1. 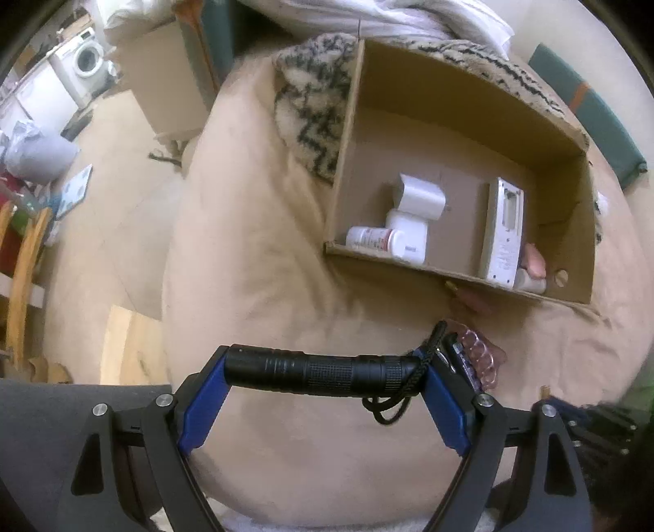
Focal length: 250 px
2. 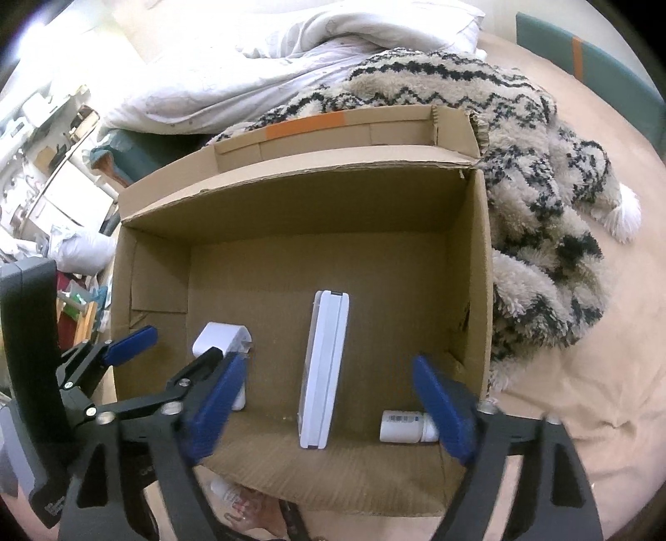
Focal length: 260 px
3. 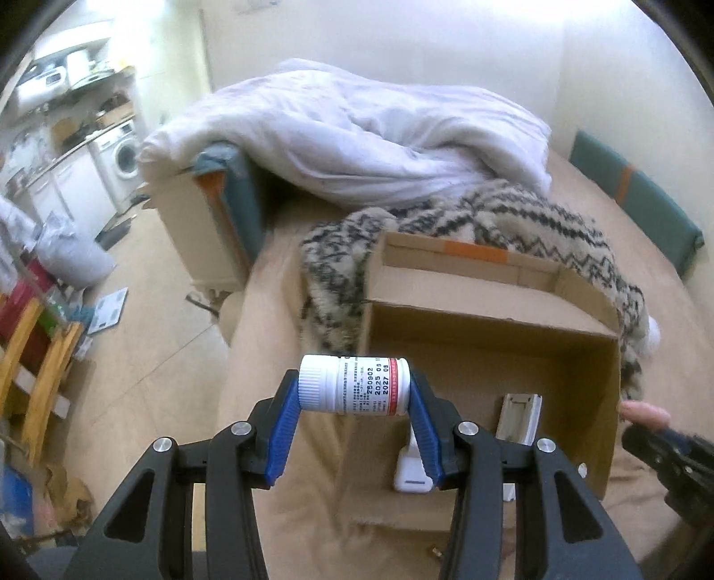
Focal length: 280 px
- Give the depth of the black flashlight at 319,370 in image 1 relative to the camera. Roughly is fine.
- 9 cm
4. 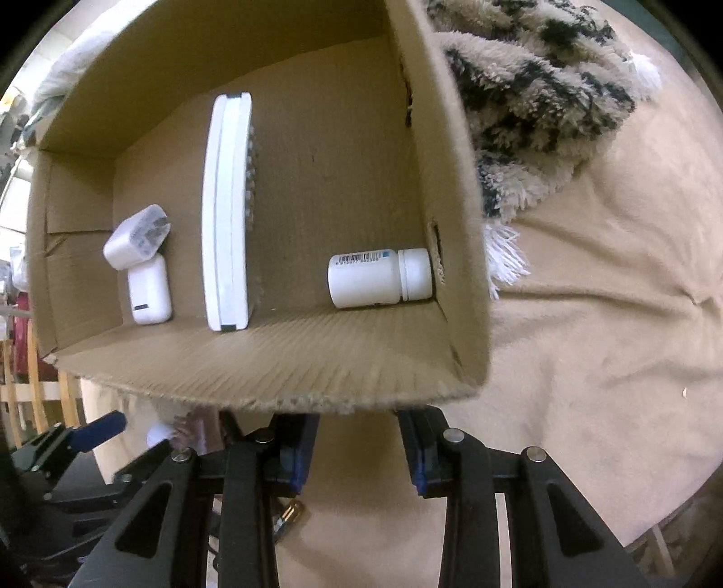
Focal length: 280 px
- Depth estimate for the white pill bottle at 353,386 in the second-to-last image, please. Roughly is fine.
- 11 cm
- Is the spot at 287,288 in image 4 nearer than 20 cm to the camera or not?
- yes
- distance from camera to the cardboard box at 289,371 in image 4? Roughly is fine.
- 7 cm
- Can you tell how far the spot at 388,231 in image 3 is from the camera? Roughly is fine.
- 38 cm
